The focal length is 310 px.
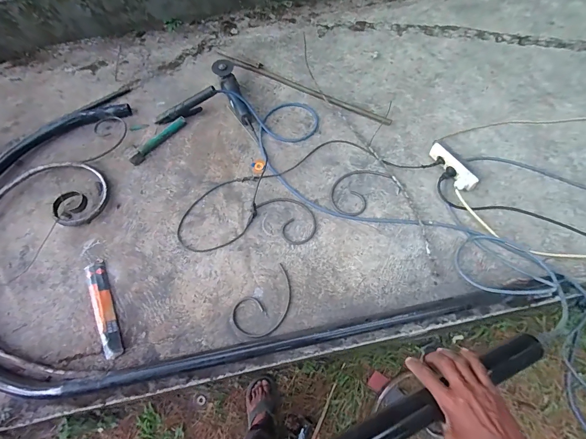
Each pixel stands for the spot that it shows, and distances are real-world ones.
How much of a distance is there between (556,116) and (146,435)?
2039 millimetres

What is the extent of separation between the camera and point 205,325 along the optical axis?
921 millimetres

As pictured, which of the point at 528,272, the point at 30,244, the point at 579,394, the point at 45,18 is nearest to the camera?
the point at 528,272

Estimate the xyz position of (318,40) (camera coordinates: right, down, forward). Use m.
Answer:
(0.122, -0.846, 1.467)

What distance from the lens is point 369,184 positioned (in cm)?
111.2

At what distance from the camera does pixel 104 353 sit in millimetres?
891

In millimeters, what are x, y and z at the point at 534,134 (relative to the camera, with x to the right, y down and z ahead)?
(907, -319, 1168)

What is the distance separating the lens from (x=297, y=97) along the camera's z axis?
133.7cm

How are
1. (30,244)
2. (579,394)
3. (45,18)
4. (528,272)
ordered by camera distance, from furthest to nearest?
(45,18) > (579,394) > (30,244) > (528,272)

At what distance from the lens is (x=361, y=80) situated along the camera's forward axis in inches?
53.36

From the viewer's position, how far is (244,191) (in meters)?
1.119

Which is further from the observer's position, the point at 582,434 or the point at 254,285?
the point at 582,434

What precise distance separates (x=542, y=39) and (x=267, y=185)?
4.728 feet

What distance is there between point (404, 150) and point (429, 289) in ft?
1.719

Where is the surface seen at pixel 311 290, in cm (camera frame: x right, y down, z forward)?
(5.7, 21.7, 95.4)

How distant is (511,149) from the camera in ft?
3.798

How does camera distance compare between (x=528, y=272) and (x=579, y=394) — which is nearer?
(x=528, y=272)

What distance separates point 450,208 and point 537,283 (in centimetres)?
32.0

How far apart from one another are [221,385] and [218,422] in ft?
0.433

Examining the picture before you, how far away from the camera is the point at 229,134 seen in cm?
125.4

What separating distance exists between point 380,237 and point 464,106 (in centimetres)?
69.6

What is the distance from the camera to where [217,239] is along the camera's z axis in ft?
3.423

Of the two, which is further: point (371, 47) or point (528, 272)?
point (371, 47)
